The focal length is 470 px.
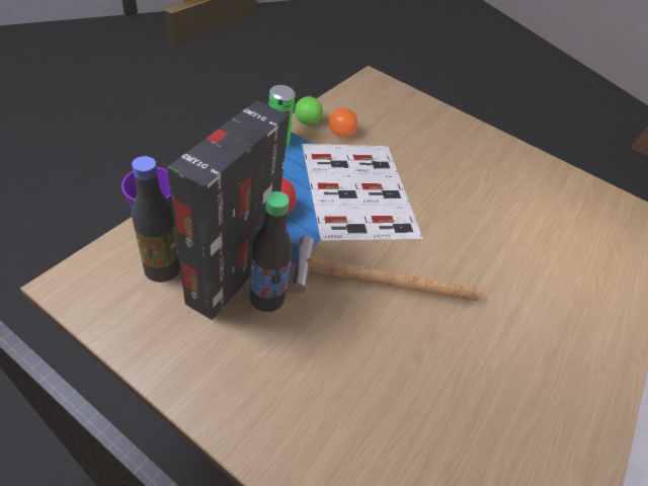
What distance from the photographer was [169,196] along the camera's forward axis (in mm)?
801

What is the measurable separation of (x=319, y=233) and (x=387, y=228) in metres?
0.142

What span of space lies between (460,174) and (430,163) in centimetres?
7.3

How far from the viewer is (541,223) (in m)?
1.029

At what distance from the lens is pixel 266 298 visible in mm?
744

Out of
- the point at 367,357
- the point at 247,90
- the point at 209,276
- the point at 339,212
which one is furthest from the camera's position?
the point at 247,90

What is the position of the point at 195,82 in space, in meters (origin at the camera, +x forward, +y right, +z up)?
(2.632, -0.722, 0.904)

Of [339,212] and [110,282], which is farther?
[339,212]

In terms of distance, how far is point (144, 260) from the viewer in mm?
747

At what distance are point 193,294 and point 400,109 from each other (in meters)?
0.792

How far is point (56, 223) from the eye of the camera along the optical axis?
1.844 meters

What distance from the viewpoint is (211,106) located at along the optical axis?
2503 millimetres

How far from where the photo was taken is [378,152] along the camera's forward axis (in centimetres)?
110.7

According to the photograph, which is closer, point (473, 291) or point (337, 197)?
point (473, 291)

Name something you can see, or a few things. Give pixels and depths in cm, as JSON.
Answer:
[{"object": "hammer", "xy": [370, 275], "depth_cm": 83.0}, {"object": "box", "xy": [225, 203], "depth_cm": 59.7}, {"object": "bottle", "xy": [154, 224], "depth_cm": 67.8}]

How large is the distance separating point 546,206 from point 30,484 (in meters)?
1.507

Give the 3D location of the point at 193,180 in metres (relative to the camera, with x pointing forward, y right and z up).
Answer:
(0.536, -0.149, 0.071)

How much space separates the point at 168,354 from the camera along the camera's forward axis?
701 mm
